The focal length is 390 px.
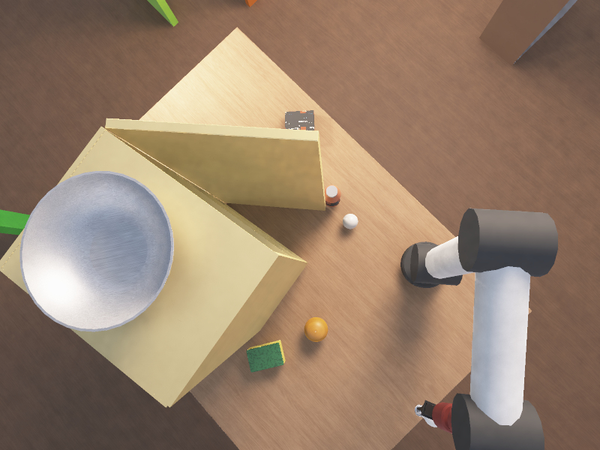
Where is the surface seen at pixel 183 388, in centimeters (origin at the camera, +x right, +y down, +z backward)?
(-14.7, 20.6, -49.5)

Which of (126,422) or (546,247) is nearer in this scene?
(546,247)

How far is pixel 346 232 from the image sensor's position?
1.126m

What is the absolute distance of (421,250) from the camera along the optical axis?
0.936 m

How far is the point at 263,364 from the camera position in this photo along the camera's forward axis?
1063mm

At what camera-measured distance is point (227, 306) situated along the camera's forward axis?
1.651ft

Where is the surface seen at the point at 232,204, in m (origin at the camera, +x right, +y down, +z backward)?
(-0.200, -0.061, -1.162)

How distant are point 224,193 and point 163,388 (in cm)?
57.0

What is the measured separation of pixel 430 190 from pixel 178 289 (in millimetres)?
1724

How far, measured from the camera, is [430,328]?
1.078 meters

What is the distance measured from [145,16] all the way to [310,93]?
3.489 ft

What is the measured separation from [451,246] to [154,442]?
1918 millimetres

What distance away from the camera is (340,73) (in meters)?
2.111

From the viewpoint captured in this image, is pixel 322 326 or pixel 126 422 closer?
pixel 322 326

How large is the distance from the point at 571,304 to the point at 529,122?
3.021 feet

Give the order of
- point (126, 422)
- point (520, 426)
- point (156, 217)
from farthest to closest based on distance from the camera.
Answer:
point (126, 422) → point (520, 426) → point (156, 217)

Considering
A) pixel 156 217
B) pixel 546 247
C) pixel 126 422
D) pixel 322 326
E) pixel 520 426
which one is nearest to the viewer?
pixel 156 217

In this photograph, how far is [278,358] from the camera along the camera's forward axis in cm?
106.2

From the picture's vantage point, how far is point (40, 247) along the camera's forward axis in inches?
19.42

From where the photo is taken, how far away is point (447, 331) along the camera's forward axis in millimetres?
1074

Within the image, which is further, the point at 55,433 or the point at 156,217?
the point at 55,433

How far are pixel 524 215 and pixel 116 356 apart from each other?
0.589 m

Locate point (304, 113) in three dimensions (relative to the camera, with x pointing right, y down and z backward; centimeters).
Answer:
(1.2, -32.5, -114.7)
